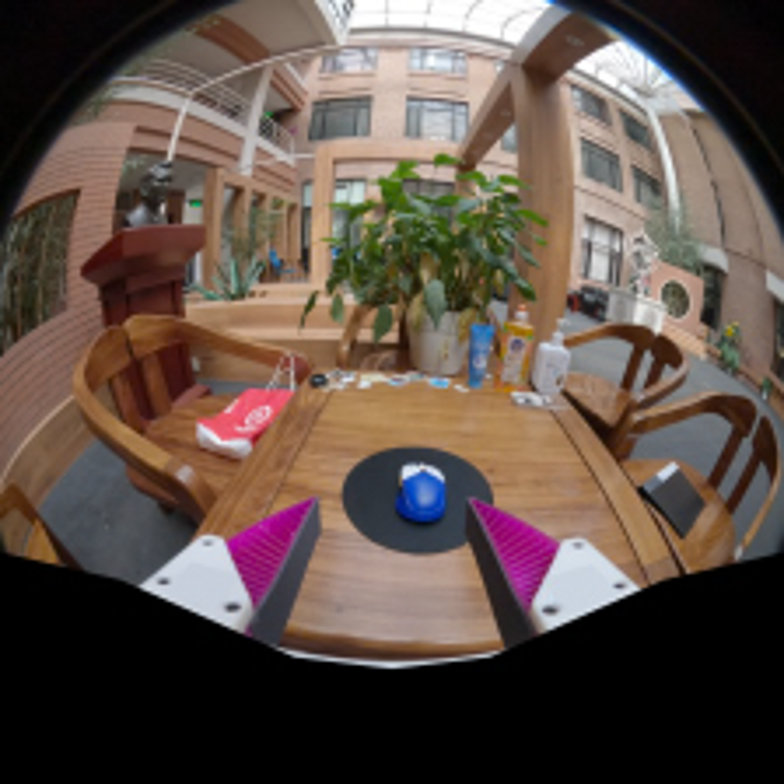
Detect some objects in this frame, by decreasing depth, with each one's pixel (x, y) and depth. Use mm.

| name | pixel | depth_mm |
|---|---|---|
| wooden chair | [344, 355] | 1078 |
| wooden chair | [607, 404] | 1065 |
| white pump bottle | [551, 369] | 715 |
| red bag | [232, 432] | 713 |
| blue tube | [481, 337] | 712 |
| yellow liquid bottle | [516, 337] | 692 |
| black round mat | [369, 488] | 422 |
| blue computer mouse | [421, 488] | 369 |

